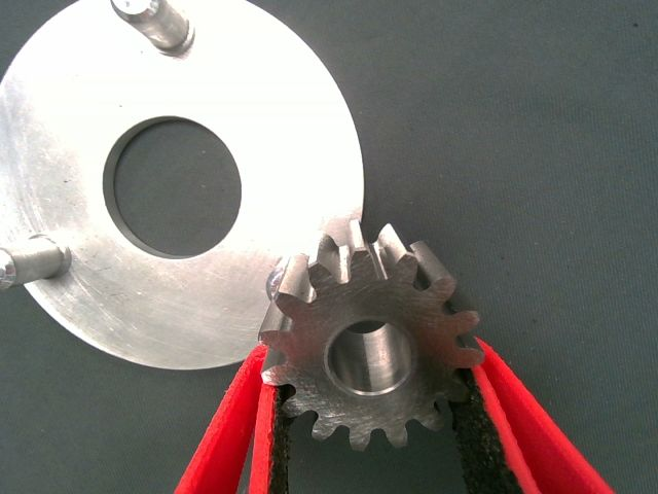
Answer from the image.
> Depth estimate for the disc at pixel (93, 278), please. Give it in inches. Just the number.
5.8
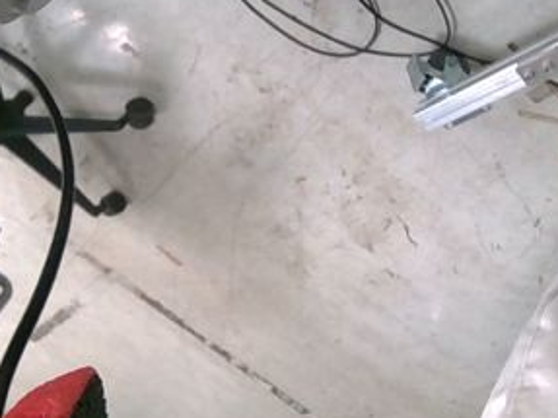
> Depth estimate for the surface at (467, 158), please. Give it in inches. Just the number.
57.2
